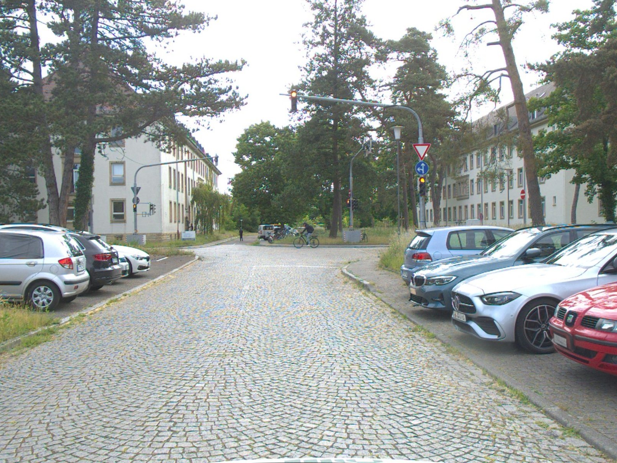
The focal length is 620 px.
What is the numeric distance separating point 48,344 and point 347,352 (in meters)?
4.46

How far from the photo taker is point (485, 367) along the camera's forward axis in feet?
23.2

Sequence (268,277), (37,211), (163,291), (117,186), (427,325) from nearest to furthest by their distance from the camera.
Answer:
(427,325)
(163,291)
(268,277)
(37,211)
(117,186)

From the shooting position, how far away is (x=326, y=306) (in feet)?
39.8

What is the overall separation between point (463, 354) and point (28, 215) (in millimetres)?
59577

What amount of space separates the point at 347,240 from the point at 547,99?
18436 mm

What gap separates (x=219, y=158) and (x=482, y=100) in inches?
1035

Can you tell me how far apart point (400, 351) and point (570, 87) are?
380 inches

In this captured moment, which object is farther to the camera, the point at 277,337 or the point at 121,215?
the point at 121,215

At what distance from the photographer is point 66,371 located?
22.7 feet

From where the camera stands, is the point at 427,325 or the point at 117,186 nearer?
the point at 427,325

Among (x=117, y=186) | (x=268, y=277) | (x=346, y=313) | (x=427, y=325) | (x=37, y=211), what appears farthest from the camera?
(x=117, y=186)

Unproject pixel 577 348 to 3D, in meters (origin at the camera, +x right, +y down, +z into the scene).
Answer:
(2.64, 1.09, 6.15)

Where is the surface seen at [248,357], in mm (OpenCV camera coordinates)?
(-707, 1423, 7351)

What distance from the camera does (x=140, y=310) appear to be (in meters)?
12.1

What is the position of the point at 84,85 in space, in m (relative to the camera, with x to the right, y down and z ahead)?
(-11.01, -6.81, 30.44)

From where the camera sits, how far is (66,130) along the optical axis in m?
28.0

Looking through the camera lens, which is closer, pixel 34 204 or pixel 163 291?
pixel 163 291

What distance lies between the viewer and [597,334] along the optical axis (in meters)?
5.85

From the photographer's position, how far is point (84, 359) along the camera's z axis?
7.61m

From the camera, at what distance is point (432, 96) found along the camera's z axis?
174 ft

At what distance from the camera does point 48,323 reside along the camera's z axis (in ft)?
34.1

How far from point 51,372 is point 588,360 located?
5640 millimetres
